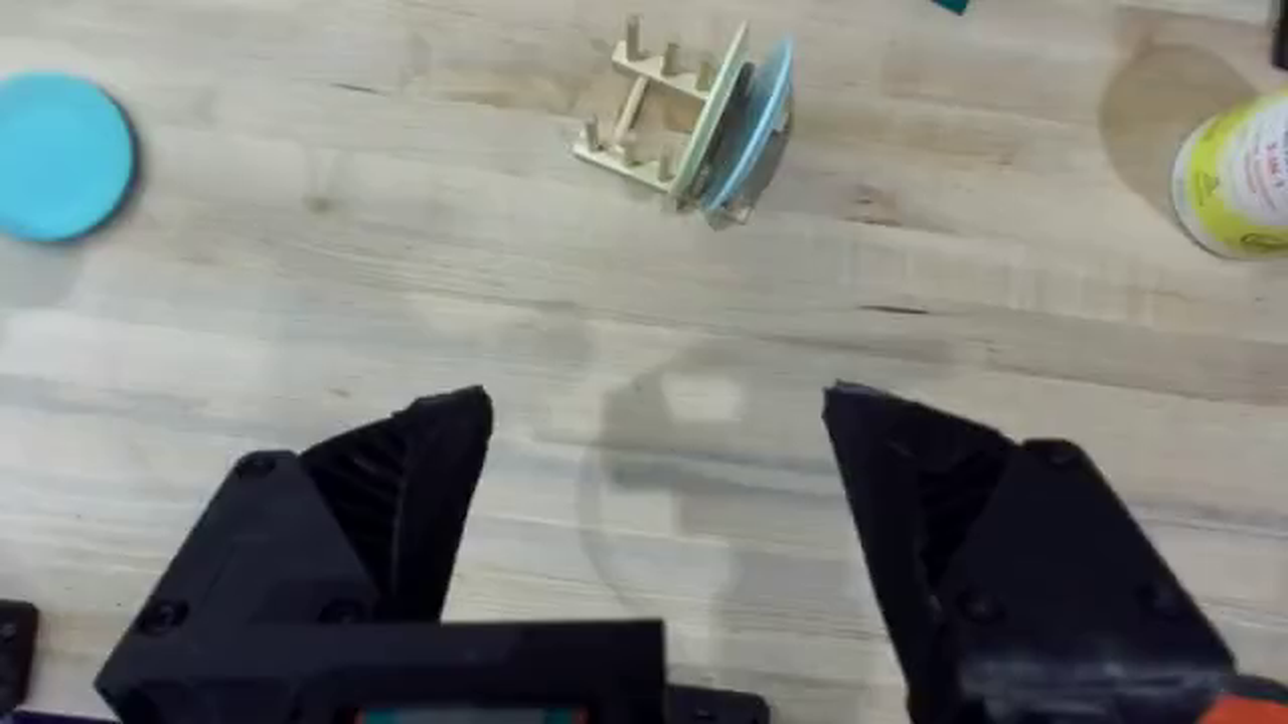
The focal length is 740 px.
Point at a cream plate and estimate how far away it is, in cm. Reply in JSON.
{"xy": [715, 117], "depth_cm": 40.4}
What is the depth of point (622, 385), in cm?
51.1
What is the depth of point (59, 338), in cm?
50.1
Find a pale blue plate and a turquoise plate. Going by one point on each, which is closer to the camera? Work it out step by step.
Pale blue plate: pixel (763, 127), depth ≈ 39.7 cm
Turquoise plate: pixel (61, 155), depth ≈ 50.1 cm
Compare the depths: 39.7 < 50.1
Closer to the camera: pale blue plate
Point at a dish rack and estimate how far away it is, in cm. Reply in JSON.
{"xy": [657, 127], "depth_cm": 51.4}
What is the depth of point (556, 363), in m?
0.510
